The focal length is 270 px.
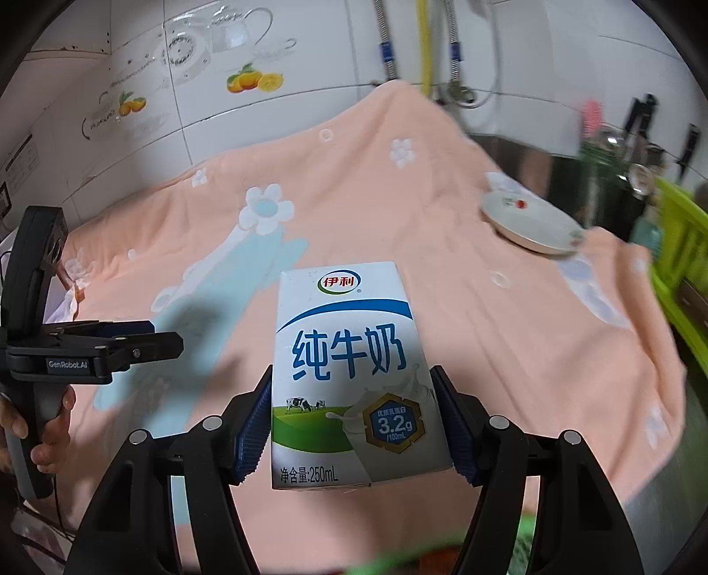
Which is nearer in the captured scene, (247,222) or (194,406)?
(194,406)

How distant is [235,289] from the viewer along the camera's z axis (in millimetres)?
323

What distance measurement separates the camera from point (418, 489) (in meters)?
0.141

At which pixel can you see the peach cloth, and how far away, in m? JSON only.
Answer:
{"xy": [442, 247], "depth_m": 0.328}

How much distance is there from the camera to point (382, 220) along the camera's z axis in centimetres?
38.4

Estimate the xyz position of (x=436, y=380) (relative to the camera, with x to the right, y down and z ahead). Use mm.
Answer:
(33, 31, 101)

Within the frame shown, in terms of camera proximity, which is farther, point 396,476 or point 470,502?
point 470,502

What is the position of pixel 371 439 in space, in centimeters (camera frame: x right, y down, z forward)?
(0.6, 4.7, 8.5)

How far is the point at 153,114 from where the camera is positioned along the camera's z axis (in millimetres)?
303

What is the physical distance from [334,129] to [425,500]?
0.503m

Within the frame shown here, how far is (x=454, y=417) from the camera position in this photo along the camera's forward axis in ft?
0.266

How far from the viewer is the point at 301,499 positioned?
0.144 meters

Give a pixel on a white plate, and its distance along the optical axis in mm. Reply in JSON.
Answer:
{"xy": [531, 223], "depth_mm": 360}

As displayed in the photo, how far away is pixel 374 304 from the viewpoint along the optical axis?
122mm

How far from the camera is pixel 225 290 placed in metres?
0.326

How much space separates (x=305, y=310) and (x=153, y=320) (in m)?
0.307

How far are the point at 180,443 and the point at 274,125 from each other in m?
0.489

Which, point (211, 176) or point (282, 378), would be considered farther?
point (211, 176)

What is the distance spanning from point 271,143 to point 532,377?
0.496 m
